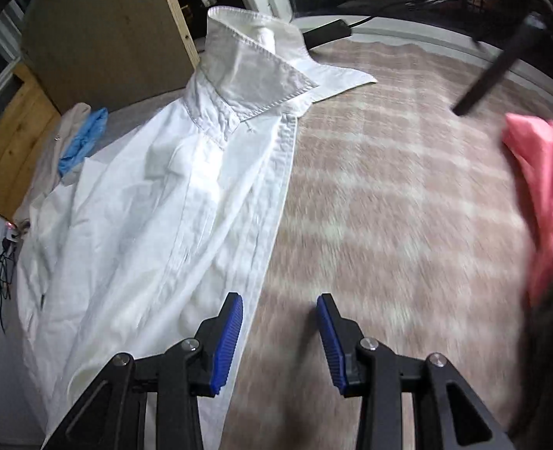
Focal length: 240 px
The surface at column 289, row 385 — depth? -> 4.8 in
What distance separates the surface at column 215, row 160 from the camera? -> 7.6 in
Checking: how far is the surface at column 240, row 96 from my camera right now? -> 7.7 in
